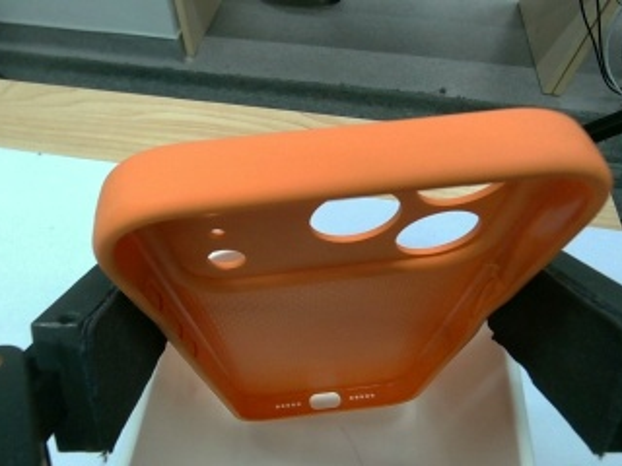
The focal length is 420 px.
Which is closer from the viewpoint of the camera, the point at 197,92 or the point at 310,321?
the point at 310,321

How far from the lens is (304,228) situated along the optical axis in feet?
0.221

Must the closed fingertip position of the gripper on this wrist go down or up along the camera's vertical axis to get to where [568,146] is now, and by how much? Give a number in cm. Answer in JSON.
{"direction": "up", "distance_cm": 1.7}

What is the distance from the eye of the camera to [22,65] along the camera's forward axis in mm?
1367

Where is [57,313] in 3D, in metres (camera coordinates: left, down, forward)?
(0.040, 0.013, 0.065)

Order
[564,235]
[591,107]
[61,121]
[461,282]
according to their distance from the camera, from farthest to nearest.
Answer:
[591,107]
[61,121]
[461,282]
[564,235]

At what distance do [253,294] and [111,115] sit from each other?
0.314 meters

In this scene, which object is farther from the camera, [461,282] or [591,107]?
[591,107]

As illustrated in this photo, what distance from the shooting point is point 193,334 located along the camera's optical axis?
9.0cm

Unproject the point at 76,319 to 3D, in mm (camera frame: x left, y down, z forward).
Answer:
(36, 13, 64)

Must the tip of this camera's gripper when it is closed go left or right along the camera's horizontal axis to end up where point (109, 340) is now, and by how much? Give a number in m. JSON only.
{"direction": "left", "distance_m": 0.038}

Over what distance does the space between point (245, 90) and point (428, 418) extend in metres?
1.294

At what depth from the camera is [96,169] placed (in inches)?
10.76

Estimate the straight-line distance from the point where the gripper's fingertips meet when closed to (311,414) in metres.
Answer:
0.090

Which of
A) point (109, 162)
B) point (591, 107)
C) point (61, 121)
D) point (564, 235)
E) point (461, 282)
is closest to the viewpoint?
point (564, 235)

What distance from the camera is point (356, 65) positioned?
4.535 feet

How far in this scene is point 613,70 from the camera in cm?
130.5

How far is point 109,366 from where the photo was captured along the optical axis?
0.229 ft

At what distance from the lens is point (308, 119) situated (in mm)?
331

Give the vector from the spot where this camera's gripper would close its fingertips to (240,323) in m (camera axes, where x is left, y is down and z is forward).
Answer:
(0.020, 0.013, -0.022)

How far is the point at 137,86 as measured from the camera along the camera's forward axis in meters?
1.335

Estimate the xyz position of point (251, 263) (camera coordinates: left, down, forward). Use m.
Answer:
(0.011, 0.005, 0.074)

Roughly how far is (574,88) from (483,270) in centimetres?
154.5

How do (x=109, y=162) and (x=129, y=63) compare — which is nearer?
(x=109, y=162)

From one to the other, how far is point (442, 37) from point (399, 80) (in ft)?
0.970

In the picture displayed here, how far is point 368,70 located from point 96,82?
2.900 feet

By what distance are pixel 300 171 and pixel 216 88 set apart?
1.398 metres
